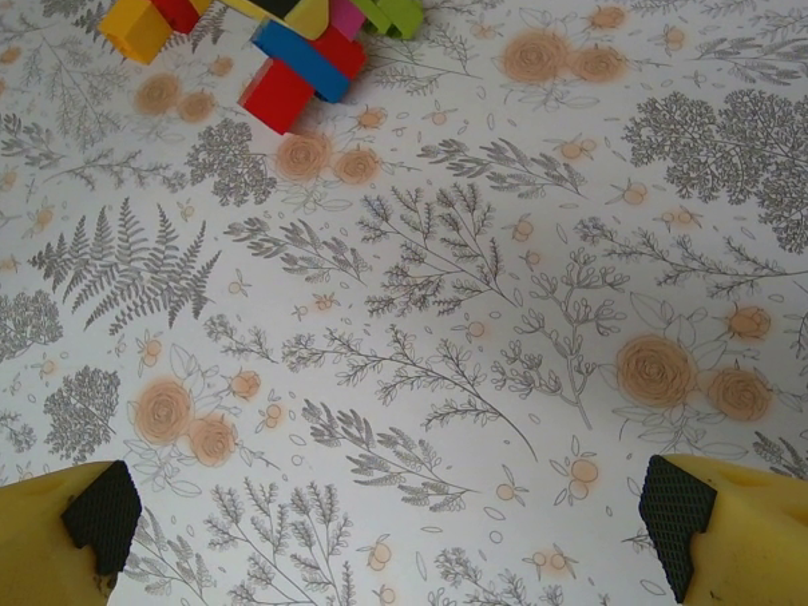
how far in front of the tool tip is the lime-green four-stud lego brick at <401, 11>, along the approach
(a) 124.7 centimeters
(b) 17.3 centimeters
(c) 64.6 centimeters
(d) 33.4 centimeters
d
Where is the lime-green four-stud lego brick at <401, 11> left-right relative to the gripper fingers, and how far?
Right: 1.4 centimeters.
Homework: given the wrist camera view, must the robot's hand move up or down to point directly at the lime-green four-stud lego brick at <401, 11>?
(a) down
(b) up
b
